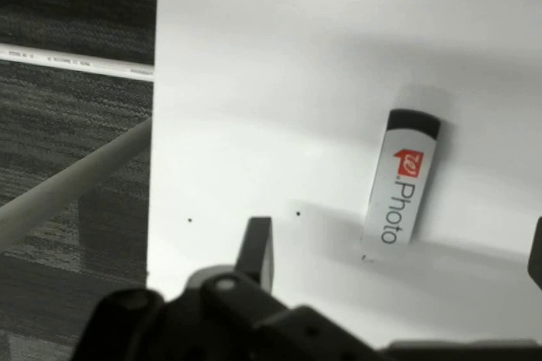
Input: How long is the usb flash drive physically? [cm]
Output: 5.6 cm
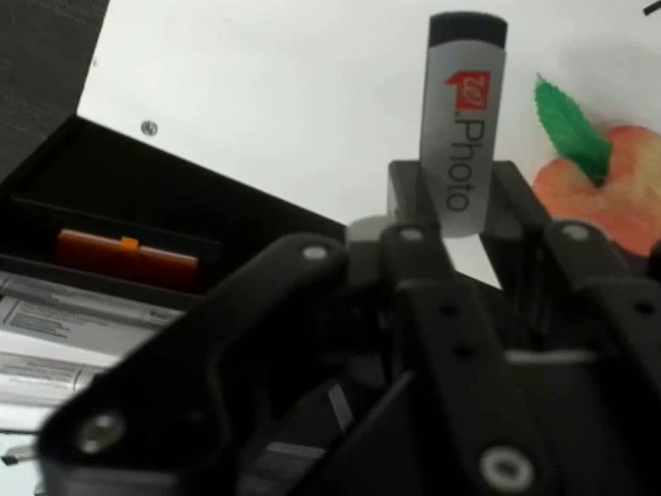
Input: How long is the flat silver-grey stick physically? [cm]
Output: 5.6 cm
